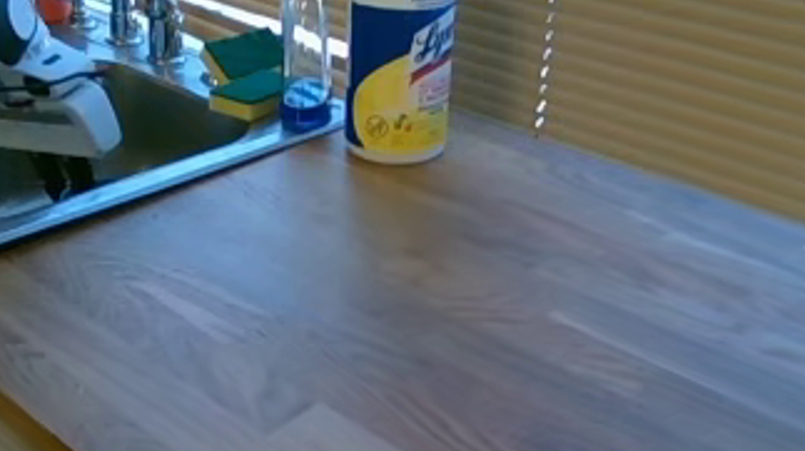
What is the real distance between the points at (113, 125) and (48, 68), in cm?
8.7
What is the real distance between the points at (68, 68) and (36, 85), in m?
0.04
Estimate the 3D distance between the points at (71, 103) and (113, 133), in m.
0.06
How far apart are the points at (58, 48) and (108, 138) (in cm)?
10.9
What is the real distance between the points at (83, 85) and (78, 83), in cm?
0.8
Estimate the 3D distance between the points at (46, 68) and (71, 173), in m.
0.14
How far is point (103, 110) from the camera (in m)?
1.04
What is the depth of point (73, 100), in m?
1.02
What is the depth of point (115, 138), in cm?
105.8
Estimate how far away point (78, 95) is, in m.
1.03
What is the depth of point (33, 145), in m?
1.11
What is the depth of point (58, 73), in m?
1.01
